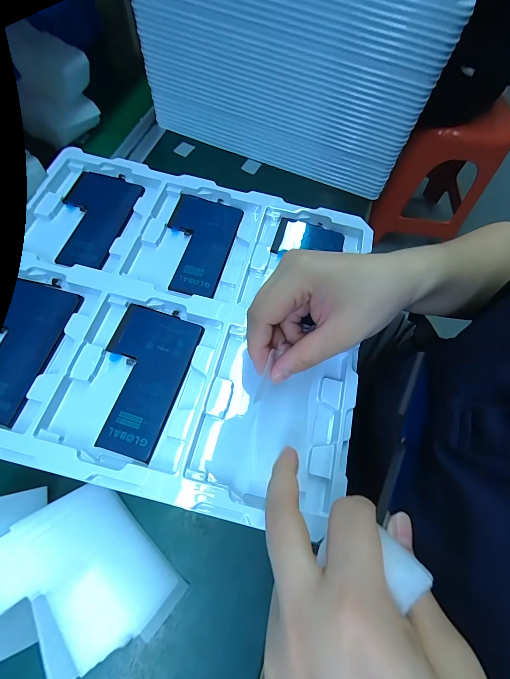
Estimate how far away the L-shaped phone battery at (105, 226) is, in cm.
29.0
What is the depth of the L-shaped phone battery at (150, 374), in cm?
23.2
